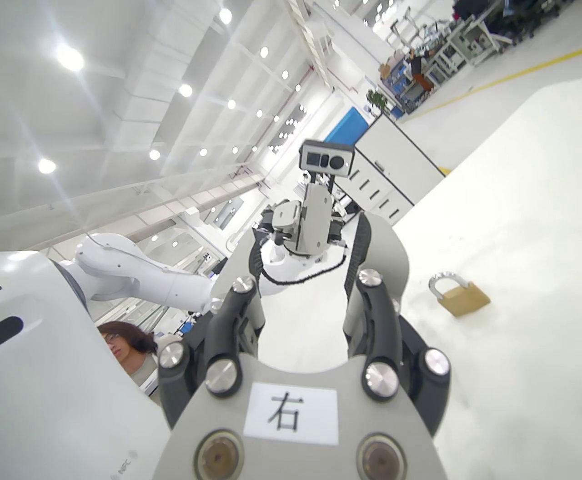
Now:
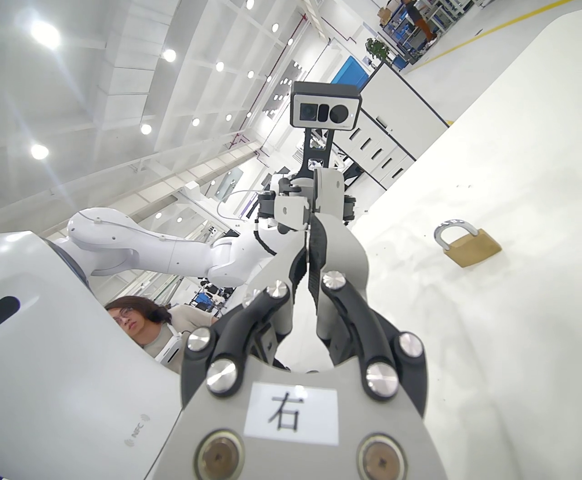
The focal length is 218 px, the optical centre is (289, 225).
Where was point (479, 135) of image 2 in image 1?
[469, 191]
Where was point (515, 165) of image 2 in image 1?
[501, 222]
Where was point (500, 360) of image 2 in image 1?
[489, 408]
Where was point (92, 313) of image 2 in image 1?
[89, 339]
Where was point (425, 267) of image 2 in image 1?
[420, 313]
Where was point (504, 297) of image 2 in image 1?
[492, 348]
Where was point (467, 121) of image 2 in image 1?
[458, 176]
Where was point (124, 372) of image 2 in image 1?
[114, 403]
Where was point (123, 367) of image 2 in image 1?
[114, 398]
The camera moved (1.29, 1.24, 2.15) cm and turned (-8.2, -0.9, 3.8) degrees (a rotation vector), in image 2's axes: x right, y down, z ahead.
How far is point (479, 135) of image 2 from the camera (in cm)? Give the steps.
Match in image 1: (469, 191)
Lens distortion: too large to triangulate
Depth ≈ 35.4 cm
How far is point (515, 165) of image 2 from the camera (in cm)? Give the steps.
Match in image 1: (501, 222)
Lens distortion: too large to triangulate
Depth ≈ 25.1 cm
